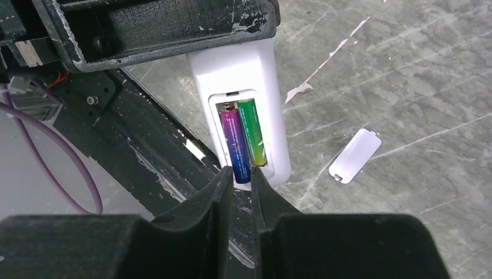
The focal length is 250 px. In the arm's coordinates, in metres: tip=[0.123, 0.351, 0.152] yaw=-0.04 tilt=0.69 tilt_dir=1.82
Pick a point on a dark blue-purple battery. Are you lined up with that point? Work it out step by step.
Dark blue-purple battery: pixel (230, 116)
Where the gripper would land if lowered vertically: (241, 169)
Offset right in the picture ≈ -0.003 m
Offset up in the picture ≈ 0.032 m
Picture right, in the arm's axes = (cos(yaw), sin(yaw)) = (cos(-0.04), sin(-0.04)) = (0.999, -0.040)
Picture up, in the arm's axes = (-sin(yaw), cos(yaw)) = (0.040, 0.999)
Move = offset right × picture right + offset up × picture up = -0.003 × (0.999, -0.040) + 0.032 × (0.040, 0.999) = (-0.002, 0.032) m
Target = tip + move = (0.123, 0.351) + (-0.002, 0.032) = (0.121, 0.383) m
Length of the move = √((-0.002)² + 0.032²) = 0.032 m
Lined up (within 0.02 m)? 0.032 ≥ 0.02, so no
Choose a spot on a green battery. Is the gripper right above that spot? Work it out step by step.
Green battery: pixel (246, 106)
Where the gripper would land if lowered vertically: (241, 169)
Offset right in the picture ≈ 0.005 m
Offset up in the picture ≈ 0.038 m
Picture right, in the arm's axes = (cos(yaw), sin(yaw)) = (cos(-0.04), sin(-0.04)) = (0.999, -0.040)
Picture up, in the arm's axes = (-sin(yaw), cos(yaw)) = (0.040, 0.999)
Move = offset right × picture right + offset up × picture up = 0.005 × (0.999, -0.040) + 0.038 × (0.040, 0.999) = (0.007, 0.038) m
Target = tip + move = (0.123, 0.351) + (0.007, 0.038) = (0.130, 0.389) m
Length of the move = √(0.007² + 0.038²) = 0.039 m
Lined up (within 0.02 m)? 0.039 ≥ 0.02, so no
